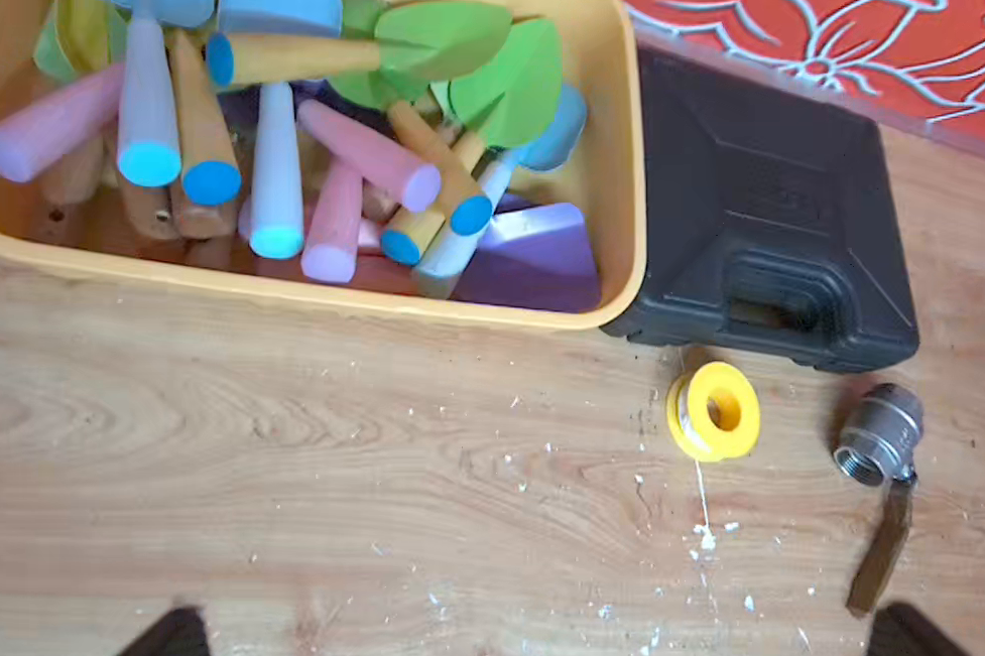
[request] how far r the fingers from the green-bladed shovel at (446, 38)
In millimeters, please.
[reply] Close to 422mm.
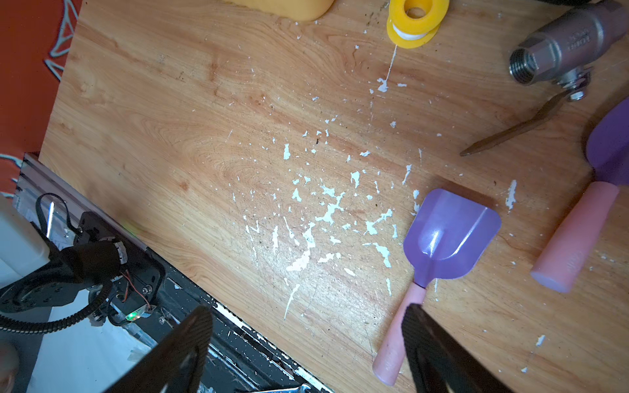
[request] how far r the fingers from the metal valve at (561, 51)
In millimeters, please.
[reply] Close to 284mm.
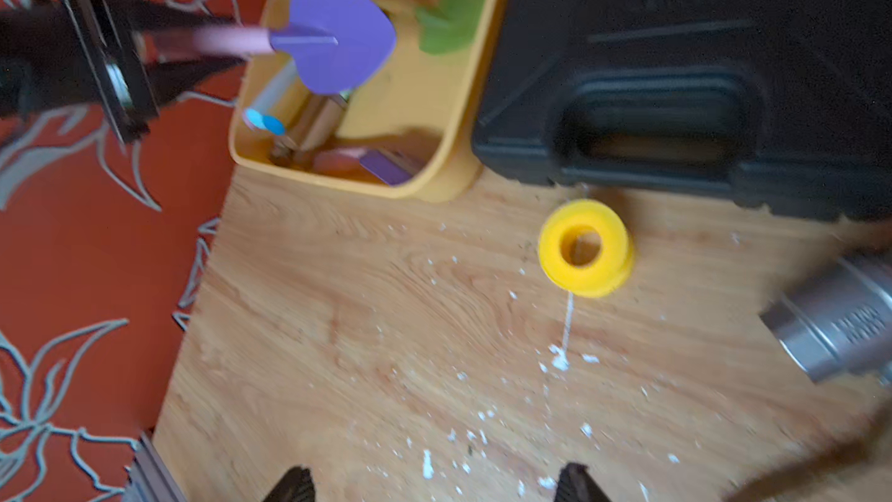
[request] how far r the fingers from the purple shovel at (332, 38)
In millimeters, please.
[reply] Close to 333mm.
